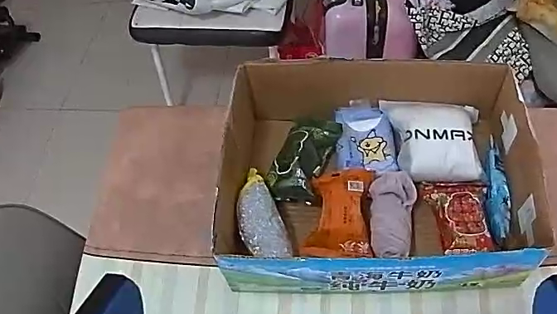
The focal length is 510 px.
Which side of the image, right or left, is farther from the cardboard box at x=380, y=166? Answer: left
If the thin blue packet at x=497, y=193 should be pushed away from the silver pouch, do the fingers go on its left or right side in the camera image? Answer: left
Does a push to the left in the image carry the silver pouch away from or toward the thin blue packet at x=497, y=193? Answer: away from
